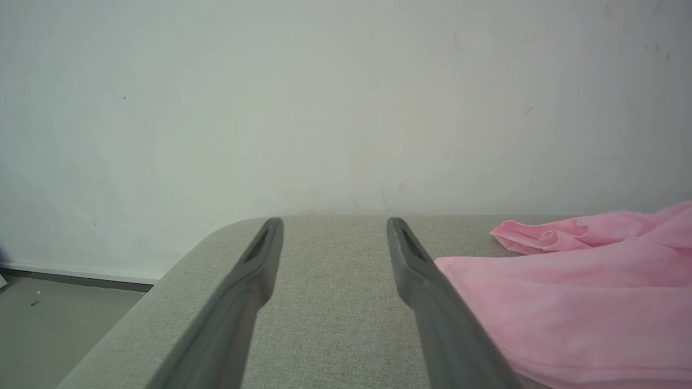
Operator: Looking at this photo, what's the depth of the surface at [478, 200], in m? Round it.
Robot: 0.51
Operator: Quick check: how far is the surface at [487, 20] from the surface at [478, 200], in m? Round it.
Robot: 0.30
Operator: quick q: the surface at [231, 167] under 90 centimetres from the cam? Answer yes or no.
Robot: Yes.
